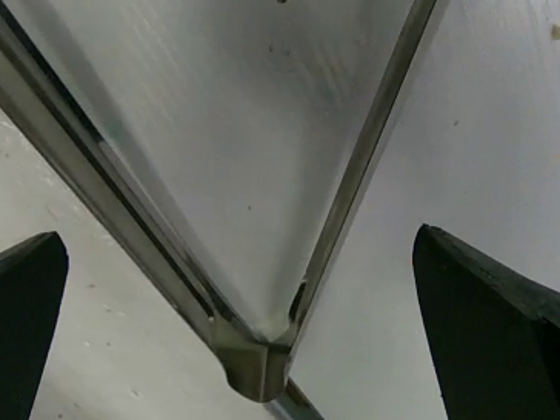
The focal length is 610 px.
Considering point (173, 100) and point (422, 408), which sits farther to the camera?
point (422, 408)

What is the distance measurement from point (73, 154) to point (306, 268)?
8.2 centimetres

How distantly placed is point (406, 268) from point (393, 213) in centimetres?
2.6

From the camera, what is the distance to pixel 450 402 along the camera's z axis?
0.127 m

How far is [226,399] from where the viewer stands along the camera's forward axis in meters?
0.268

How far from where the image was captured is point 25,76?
0.514 feet

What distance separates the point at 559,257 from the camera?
190 mm

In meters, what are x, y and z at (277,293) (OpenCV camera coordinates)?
(-0.001, 0.028, 0.214)

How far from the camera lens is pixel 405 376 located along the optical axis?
0.246 m

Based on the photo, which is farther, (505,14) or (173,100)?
(173,100)

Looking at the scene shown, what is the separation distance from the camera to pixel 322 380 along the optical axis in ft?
0.832

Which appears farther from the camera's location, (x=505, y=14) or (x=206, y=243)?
(x=206, y=243)

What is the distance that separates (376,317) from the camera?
220 millimetres

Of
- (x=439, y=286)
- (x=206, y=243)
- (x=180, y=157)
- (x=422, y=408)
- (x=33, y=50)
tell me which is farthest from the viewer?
(x=422, y=408)

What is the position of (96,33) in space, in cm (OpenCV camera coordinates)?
(-4.6, -4.4, 14.6)

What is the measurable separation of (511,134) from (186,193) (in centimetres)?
9.3

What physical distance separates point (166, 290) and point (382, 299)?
7.5 cm

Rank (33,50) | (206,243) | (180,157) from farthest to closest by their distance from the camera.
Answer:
(206,243)
(180,157)
(33,50)

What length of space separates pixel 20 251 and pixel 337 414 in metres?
0.185

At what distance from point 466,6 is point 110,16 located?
8.3 cm

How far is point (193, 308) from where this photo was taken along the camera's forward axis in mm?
224

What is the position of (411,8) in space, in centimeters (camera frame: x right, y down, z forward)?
(3.0, -4.5, 13.5)

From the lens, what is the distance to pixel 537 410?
3.43 inches
